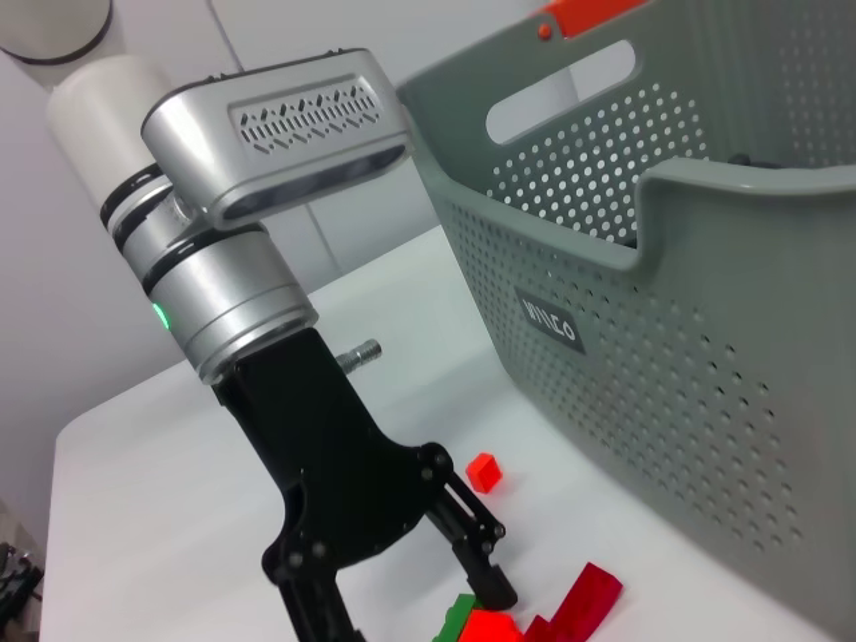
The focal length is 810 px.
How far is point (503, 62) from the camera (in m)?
0.48
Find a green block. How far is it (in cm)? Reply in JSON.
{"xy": [462, 619], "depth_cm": 33.8}
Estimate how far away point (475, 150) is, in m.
0.48
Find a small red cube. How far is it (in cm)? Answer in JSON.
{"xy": [482, 468], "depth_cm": 41.2}
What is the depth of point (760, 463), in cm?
24.8
